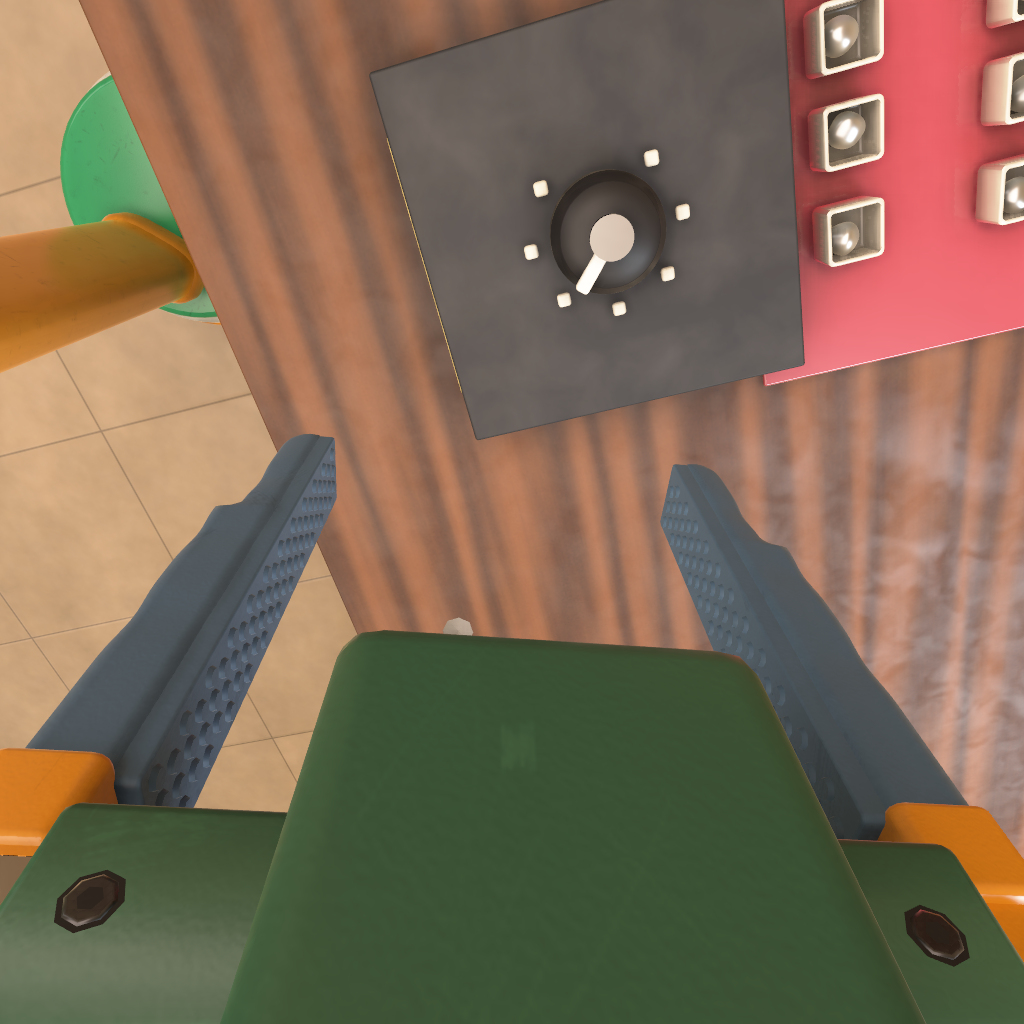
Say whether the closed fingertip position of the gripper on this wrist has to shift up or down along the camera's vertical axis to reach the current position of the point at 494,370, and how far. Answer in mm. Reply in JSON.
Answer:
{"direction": "up", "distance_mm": 84}

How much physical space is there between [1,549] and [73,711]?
1870 millimetres

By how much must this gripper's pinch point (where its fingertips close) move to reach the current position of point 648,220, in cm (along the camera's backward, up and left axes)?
(-20.5, 15.1, -7.7)

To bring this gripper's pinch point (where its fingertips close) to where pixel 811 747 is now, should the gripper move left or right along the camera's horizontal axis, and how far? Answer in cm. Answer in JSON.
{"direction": "right", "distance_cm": 4.2}

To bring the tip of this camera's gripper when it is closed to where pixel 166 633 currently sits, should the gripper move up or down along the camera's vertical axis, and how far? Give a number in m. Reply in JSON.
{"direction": "down", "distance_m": 0.024}

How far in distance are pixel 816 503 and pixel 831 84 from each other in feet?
0.932

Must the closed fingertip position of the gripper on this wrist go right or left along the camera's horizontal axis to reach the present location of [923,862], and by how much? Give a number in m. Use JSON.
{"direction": "right", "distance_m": 0.039}

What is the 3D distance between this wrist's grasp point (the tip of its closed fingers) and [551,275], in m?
0.284

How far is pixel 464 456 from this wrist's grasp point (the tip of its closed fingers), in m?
0.360

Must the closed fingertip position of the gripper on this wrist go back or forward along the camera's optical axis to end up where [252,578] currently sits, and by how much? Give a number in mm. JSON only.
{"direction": "back", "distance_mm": 59}

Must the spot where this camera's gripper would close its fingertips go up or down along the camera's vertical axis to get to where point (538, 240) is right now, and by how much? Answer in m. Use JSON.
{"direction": "up", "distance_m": 0.154}

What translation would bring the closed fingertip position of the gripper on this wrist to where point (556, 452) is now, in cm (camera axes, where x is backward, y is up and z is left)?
(-35.3, 3.8, -3.6)

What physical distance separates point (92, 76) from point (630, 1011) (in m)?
1.515

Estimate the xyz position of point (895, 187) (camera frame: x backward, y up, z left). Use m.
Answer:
(-0.430, 0.204, -0.241)

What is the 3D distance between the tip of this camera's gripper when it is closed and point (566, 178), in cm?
29.1

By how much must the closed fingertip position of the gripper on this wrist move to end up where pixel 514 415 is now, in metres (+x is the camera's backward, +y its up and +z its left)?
(-0.290, 0.057, -0.004)

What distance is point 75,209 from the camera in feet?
3.449

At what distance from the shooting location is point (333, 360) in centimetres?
49.2

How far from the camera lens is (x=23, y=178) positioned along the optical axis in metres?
1.215

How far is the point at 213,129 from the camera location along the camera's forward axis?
1.399 feet
